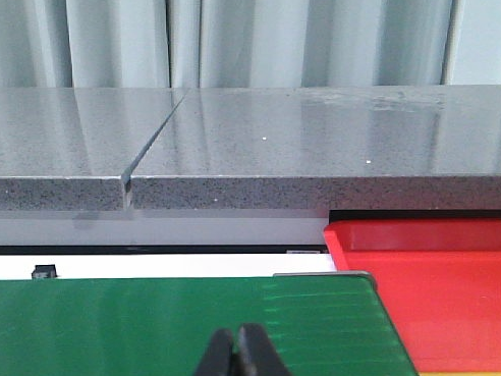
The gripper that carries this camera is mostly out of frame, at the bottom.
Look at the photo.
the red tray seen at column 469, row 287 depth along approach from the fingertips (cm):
33.4
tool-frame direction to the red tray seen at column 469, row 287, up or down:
down
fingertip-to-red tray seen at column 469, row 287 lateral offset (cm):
right: 22.8
